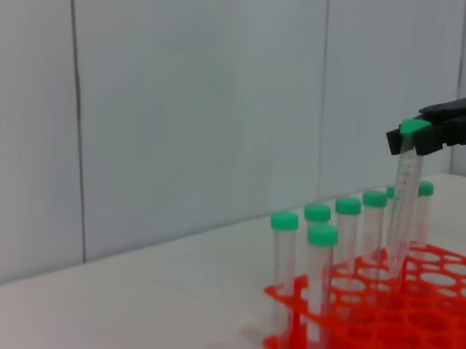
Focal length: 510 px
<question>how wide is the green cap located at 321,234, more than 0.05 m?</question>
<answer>No.</answer>
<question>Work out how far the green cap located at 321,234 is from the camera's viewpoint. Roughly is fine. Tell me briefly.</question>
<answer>0.36 m or so.</answer>
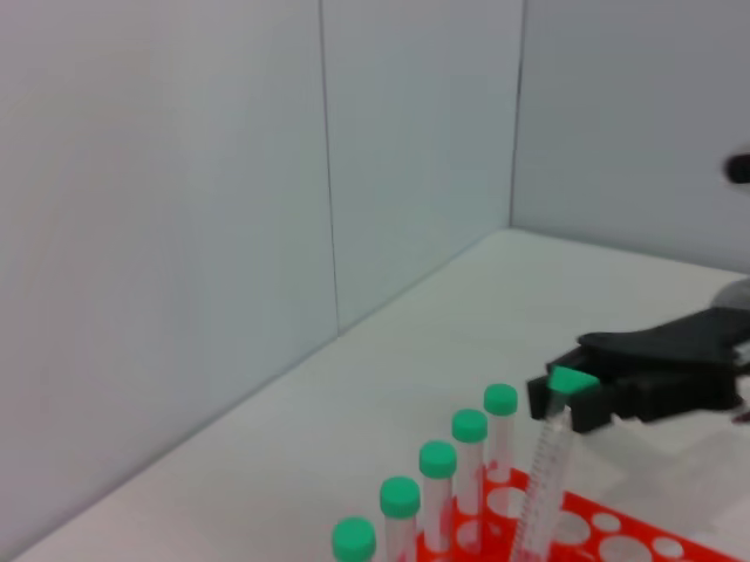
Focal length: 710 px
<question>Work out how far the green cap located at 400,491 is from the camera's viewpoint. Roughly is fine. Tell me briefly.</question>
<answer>0.36 m or so.</answer>
